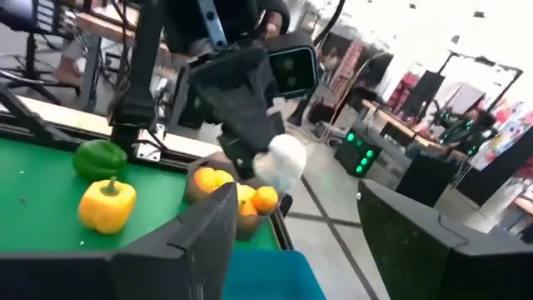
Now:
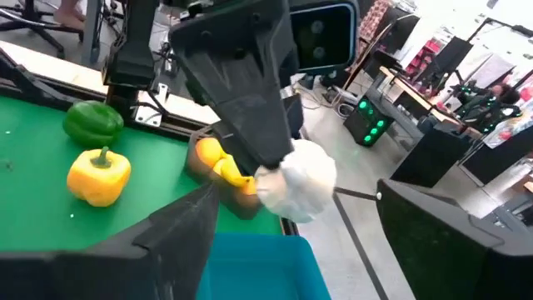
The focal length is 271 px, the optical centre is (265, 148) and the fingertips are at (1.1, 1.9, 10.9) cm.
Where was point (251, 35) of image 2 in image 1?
[244, 72]
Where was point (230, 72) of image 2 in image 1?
[232, 95]
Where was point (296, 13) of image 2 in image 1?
[273, 55]
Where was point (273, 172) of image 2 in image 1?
[265, 154]
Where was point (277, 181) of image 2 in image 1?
[268, 159]
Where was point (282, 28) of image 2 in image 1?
[265, 66]
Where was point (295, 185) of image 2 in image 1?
[279, 158]
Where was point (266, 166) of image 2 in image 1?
[260, 151]
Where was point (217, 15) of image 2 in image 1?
[221, 61]
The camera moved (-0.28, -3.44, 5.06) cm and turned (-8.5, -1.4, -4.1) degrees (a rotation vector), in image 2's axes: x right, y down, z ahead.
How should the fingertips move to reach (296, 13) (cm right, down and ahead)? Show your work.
In image 1: (273, 55)
Lens distortion: small
Without the rotation = (273, 55) rotated by (8.5, 1.4, 4.1) degrees = (289, 8)
Shift in x = 289 - 296 = -7 px, too small to triangulate
Depth by eye ≈ 17.5 cm
Right of the camera = (x - centre x) * depth / focal length = (296 - 265) * 17.5 / 271 = 2.0 cm
Down from the camera = (y - centre y) * depth / focal length = (13 - 148) * 17.5 / 271 = -8.7 cm
From the fingertips = (right, down, depth) - fingertips = (2.0, -8.7, 17.5) - (1.1, 1.9, 10.9) = (0.9, -10.6, 6.6) cm
Is that point where the fingertips would close? no
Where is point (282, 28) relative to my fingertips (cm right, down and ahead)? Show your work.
In image 1: (265, 66)
Lens distortion: small
Without the rotation = (265, 66) rotated by (8.5, 1.4, 4.1) degrees = (280, 20)
Shift in y = 20 - 28 = -8 px, too small to triangulate
Depth by eye ≈ 13.6 cm
Right of the camera = (x - centre x) * depth / focal length = (282 - 265) * 13.6 / 271 = 0.9 cm
Down from the camera = (y - centre y) * depth / focal length = (28 - 148) * 13.6 / 271 = -6.0 cm
From the fingertips = (right, down, depth) - fingertips = (0.9, -6.0, 13.6) - (1.1, 1.9, 10.9) = (-0.2, -7.9, 2.7) cm
Is that point where the fingertips would close? no
